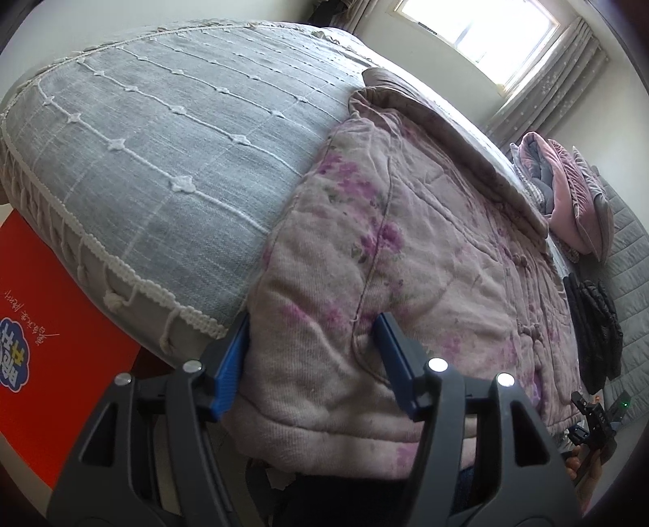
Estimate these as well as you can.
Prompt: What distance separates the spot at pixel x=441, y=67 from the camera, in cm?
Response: 160.3

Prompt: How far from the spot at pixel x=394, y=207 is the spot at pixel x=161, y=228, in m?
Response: 0.140

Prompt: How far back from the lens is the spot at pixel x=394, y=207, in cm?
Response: 15.2

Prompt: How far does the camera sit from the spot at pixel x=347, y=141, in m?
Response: 0.177

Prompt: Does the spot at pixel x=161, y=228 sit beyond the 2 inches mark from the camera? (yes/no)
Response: yes

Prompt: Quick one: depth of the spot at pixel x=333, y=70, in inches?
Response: 16.7

